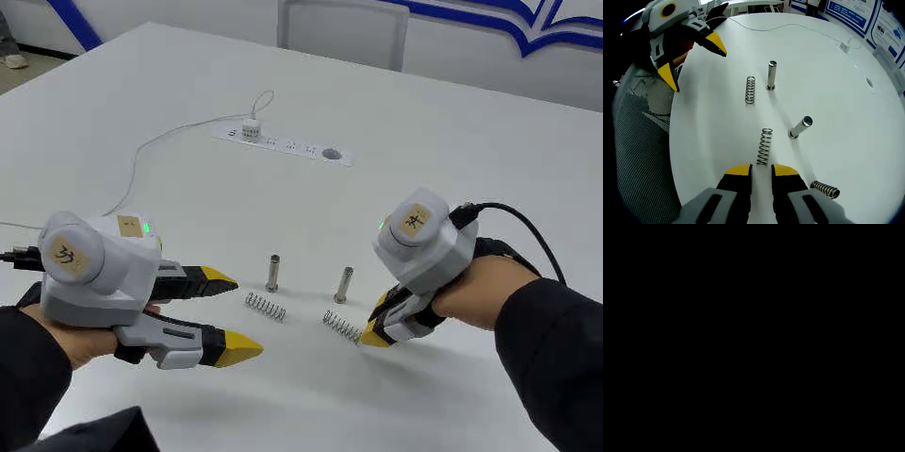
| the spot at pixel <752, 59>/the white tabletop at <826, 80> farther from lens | spot at pixel <752, 59> |
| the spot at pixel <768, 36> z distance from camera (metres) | 0.28 |
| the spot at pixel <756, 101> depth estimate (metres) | 0.18 |
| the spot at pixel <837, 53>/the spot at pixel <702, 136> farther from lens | spot at pixel <837, 53> |
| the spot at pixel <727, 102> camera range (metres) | 0.18 |
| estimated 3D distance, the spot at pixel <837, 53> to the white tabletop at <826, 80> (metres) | 0.19 |
